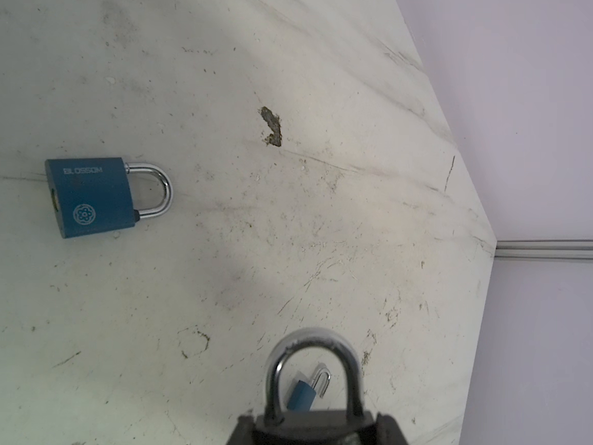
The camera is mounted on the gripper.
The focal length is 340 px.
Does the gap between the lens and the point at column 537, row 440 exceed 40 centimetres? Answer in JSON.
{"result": true}

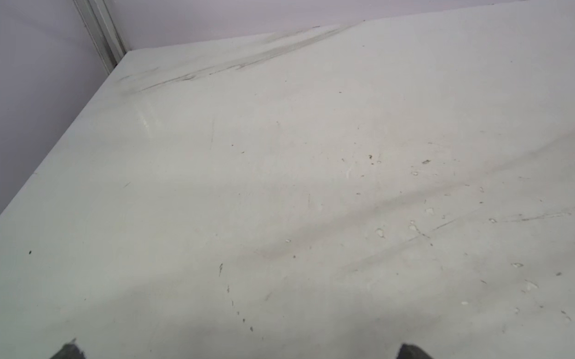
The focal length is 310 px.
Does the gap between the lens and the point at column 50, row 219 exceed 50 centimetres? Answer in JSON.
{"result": false}

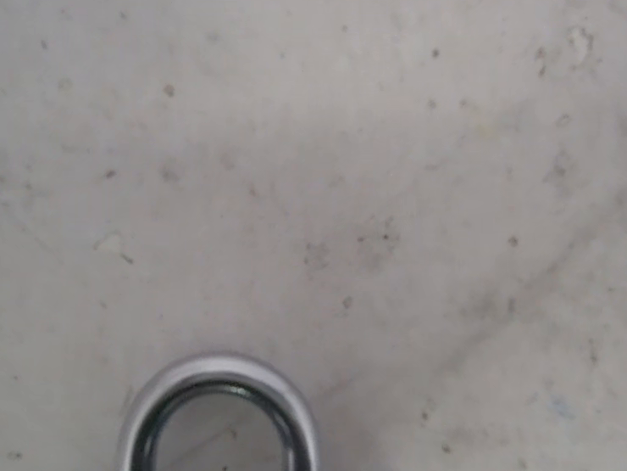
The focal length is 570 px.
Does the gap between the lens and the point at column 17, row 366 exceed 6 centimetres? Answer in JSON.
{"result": true}

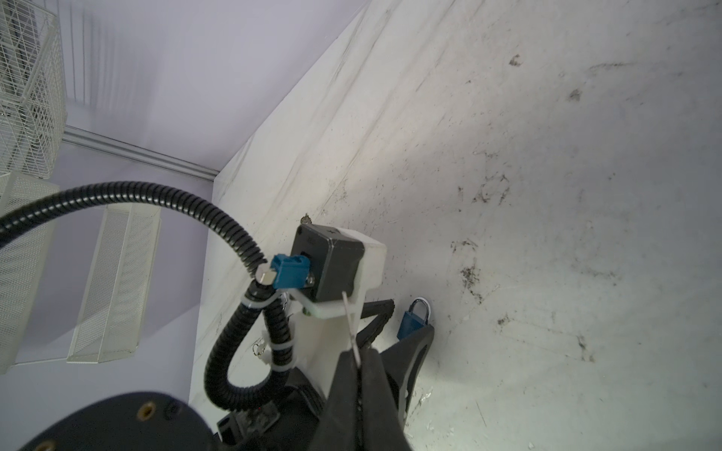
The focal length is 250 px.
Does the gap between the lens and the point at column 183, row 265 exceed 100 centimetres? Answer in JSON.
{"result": false}

